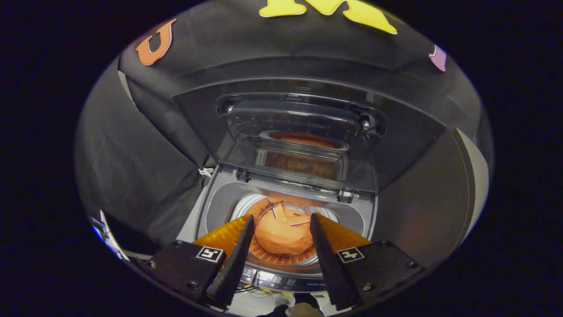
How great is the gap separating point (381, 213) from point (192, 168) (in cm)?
116.6

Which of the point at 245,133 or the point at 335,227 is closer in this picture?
the point at 335,227

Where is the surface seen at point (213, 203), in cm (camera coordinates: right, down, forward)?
(-16.0, 10.9, 27.5)

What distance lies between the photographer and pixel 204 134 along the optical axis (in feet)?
0.695

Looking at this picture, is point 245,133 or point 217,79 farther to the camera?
point 217,79

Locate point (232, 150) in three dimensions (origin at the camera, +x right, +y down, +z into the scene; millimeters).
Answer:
(-90, -20, 230)

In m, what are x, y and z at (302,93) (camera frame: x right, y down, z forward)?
(0.015, -0.071, 0.116)

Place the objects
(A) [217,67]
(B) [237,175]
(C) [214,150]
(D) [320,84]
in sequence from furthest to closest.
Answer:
(A) [217,67] > (B) [237,175] > (C) [214,150] > (D) [320,84]

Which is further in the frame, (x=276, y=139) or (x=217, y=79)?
(x=217, y=79)

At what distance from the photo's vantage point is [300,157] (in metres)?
0.198

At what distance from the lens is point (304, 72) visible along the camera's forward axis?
362 millimetres

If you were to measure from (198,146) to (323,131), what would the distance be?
956 millimetres

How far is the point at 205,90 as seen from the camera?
0.431 ft

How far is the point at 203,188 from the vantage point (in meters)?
1.067

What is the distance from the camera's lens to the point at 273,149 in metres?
0.198

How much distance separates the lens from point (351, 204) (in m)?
0.233

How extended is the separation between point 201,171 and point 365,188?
45.23 inches

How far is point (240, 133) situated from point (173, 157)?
0.900m

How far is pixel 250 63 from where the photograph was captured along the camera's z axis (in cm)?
34.0

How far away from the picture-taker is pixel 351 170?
0.189m

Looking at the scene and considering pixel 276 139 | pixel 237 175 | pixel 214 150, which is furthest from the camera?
pixel 237 175

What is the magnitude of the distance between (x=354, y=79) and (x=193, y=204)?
4.929ft

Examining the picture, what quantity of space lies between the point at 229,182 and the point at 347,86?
0.288 m
